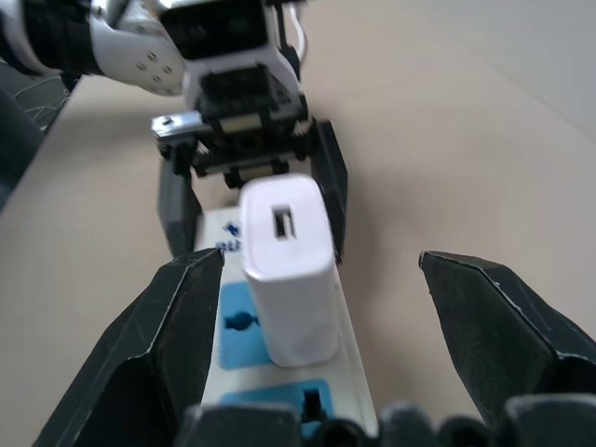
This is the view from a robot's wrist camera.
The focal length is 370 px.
pixel 273,101 camera range (millimetres)	160
range pixel 180,182 to pixel 470,337 (millimetres)	126
true distance pixel 273,101 to pixel 237,33 (millimetres)	34
closest to lens, pixel 237,33 or pixel 136,16	pixel 237,33
pixel 264,169 camera distance (millimetres)	186
depth at pixel 499,326 (millimetres)	70
